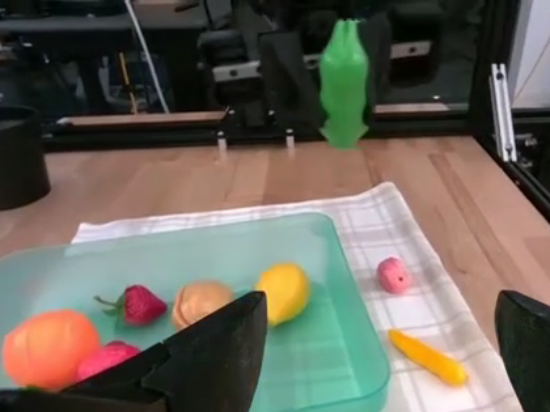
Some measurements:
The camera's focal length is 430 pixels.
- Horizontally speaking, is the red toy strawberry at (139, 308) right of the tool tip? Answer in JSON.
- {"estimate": false}
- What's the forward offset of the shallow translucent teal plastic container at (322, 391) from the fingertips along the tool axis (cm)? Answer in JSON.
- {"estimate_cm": 14.2}
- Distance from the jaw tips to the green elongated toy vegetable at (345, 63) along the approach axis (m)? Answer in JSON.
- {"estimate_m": 0.180}
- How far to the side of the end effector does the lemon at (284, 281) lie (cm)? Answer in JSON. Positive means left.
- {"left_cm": 5.3}
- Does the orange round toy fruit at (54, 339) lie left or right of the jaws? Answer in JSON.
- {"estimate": "left"}
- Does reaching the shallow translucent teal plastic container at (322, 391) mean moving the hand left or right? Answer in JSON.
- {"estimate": "left"}
